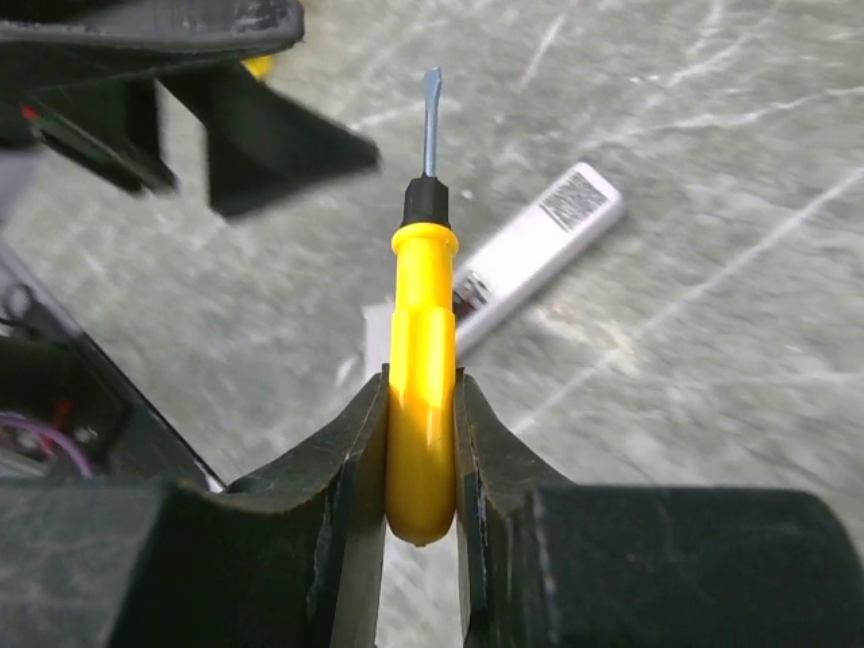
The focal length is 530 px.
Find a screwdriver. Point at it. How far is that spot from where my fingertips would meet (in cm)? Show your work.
Where the fingertips would meet: pixel (422, 387), depth: about 14.9 cm
Screwdriver: pixel (429, 250), depth: about 14.3 cm
Ahead = object depth - fingertip depth = 14.3 - 14.9 = -0.6 cm
Right of the fingertips: about 0.2 cm
Down from the fingertips: about -3.7 cm
Straight-line distance = sqrt(ahead^2 + right^2 + down^2) = sqrt((-0.6)^2 + 0.2^2 + (-3.7)^2) = 3.8 cm
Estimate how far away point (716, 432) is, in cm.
25.4
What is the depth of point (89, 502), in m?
0.034
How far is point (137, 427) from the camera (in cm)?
41.7
